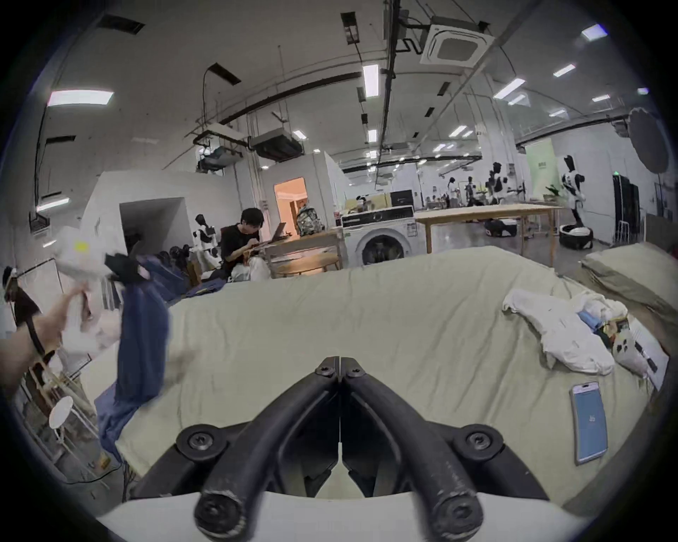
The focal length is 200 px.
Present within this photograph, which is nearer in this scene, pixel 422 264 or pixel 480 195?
pixel 422 264

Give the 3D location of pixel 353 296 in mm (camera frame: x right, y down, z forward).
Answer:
(54, 94, 739)

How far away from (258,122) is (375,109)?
4.63 metres

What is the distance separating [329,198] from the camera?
637.3 centimetres

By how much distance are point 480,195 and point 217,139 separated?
333.16 inches

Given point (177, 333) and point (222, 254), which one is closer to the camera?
point (177, 333)

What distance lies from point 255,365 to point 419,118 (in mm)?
9662

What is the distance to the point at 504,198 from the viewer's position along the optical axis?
3.02 meters

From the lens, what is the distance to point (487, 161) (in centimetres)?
468.1

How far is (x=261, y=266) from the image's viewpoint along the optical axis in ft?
6.11

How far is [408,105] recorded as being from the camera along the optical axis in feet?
20.03

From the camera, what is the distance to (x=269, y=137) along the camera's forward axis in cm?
455.1

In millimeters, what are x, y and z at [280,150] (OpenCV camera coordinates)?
(-1777, -3676, 5239)

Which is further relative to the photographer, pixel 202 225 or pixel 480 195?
pixel 480 195

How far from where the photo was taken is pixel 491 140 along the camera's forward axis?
13.762 feet

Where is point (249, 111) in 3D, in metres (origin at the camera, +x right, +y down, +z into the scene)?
(-1.989, -3.556, 3.233)

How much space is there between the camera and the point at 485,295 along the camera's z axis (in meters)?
0.51

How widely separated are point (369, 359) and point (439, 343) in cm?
16.0

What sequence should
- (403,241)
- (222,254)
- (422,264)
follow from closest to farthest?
1. (422,264)
2. (403,241)
3. (222,254)

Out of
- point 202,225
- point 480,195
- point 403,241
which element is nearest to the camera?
point 403,241

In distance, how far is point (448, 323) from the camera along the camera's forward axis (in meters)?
0.45

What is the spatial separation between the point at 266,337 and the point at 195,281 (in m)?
5.04

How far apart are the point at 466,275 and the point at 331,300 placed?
1.757ft
